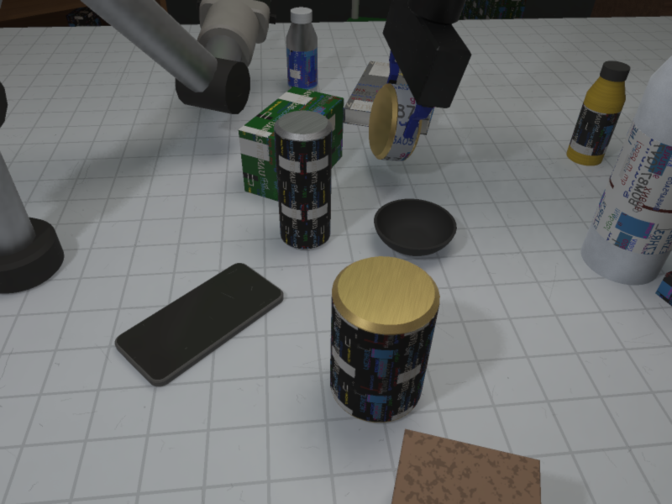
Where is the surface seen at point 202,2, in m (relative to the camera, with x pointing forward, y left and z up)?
(0.733, 0.177, 0.329)

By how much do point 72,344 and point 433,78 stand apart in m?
0.40

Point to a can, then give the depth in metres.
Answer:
[381,337], 0.355 metres

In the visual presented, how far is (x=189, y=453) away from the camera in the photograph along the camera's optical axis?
1.319 ft

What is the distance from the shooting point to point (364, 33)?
105.4cm

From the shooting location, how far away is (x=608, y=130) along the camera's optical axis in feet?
2.22

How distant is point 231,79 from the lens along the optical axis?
632mm

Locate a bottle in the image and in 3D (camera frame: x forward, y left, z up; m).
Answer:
[599, 115], at (0.666, -0.316, 0.164)

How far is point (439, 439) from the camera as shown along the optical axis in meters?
0.33

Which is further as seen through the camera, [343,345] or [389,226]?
[389,226]

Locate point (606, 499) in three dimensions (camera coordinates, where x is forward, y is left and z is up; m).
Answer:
(0.382, -0.186, -0.170)

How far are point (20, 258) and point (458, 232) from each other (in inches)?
16.98

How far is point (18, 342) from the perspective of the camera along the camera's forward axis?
0.48 metres

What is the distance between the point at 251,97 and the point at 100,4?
34.3 cm

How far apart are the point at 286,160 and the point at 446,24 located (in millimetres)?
207

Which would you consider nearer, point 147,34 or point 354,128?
point 147,34

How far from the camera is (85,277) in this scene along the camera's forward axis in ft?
1.76

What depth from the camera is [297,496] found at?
1.246ft

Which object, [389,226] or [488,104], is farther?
[488,104]

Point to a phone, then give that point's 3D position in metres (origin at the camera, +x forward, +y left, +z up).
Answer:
(197, 323), at (0.485, 0.121, -0.063)
